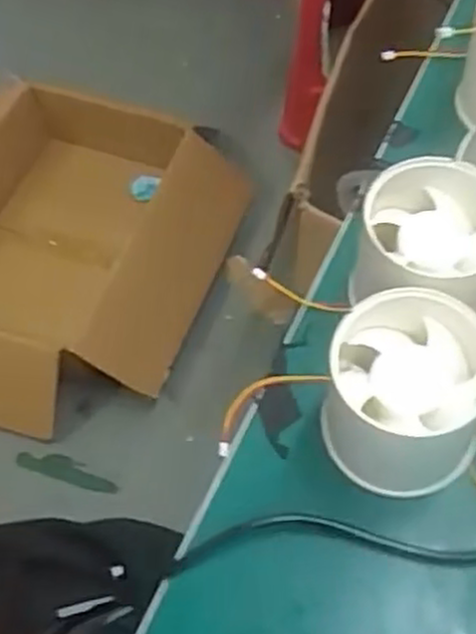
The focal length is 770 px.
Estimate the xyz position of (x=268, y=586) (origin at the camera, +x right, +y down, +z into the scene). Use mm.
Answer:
(10, 88, 251)

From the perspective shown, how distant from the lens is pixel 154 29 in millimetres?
1674

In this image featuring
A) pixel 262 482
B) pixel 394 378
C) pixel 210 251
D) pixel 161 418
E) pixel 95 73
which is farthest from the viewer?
pixel 95 73

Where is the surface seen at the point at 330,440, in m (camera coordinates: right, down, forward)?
(0.033, 0.045, 0.275)

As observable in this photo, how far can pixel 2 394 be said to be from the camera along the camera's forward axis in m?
1.070

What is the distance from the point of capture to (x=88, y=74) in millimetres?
1838

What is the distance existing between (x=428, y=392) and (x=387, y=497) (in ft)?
0.143

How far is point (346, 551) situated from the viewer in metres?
0.254

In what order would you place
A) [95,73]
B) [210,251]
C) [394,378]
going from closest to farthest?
1. [394,378]
2. [210,251]
3. [95,73]

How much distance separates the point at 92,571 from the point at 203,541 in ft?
0.633

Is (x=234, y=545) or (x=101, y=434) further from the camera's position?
(x=101, y=434)

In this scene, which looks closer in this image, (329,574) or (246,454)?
(329,574)

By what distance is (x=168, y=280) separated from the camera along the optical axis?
1.446m

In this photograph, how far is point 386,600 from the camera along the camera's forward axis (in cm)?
24.5

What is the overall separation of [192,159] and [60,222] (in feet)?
1.046

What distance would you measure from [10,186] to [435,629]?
133.6 centimetres

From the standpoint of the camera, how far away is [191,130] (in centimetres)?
121.2

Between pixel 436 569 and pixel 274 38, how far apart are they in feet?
4.764

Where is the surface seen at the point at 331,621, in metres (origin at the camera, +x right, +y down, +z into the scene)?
(0.030, 0.098, 0.244)

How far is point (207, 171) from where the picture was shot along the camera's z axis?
4.181 ft

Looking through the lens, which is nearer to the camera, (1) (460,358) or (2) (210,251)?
(1) (460,358)

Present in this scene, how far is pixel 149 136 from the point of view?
124.3 centimetres

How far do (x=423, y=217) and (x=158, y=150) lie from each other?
3.310 ft
